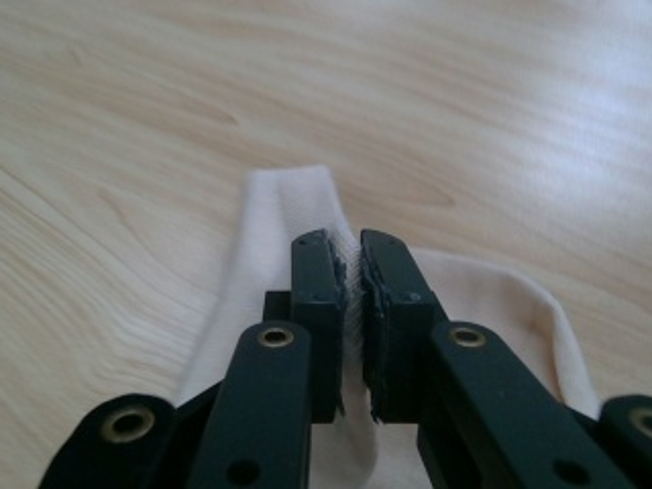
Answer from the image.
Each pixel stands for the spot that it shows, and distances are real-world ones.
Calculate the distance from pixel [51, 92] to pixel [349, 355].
approximately 0.198 m
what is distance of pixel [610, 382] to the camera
approximately 0.135 m
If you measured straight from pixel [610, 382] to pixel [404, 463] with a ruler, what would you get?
approximately 0.076 m
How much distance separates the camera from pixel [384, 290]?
approximately 0.081 m
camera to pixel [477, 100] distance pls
approximately 0.198 m
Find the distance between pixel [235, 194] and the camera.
approximately 0.171 m
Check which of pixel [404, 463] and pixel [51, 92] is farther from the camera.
pixel [51, 92]
